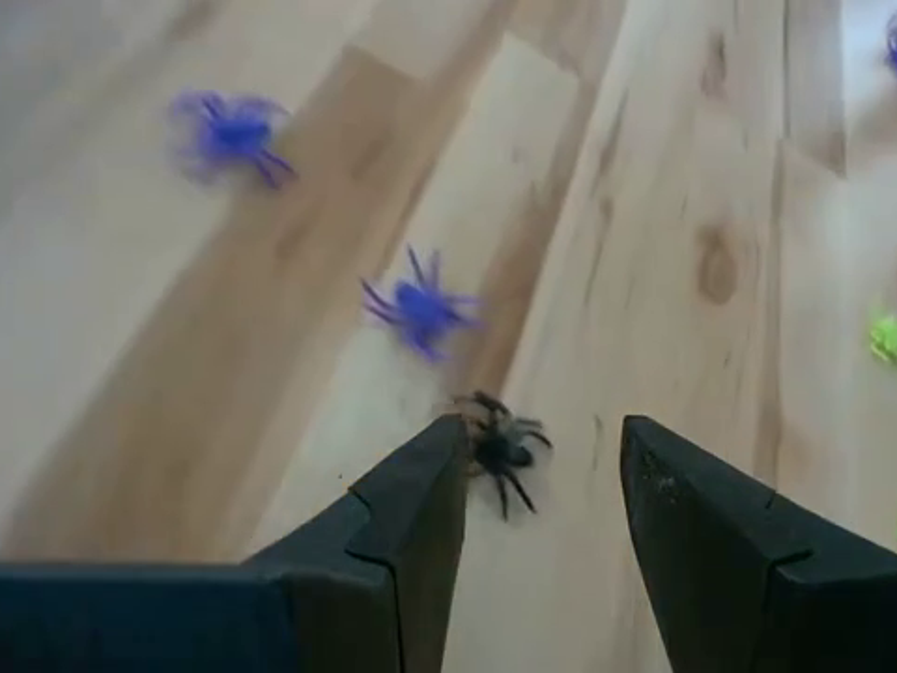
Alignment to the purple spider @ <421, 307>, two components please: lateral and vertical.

left by 3.1 centimetres, up by 0.6 centimetres

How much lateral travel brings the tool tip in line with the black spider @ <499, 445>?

left by 0.9 centimetres

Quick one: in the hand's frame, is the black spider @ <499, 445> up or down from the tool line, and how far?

down by 2.7 centimetres

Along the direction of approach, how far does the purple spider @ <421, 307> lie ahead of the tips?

6.8 centimetres

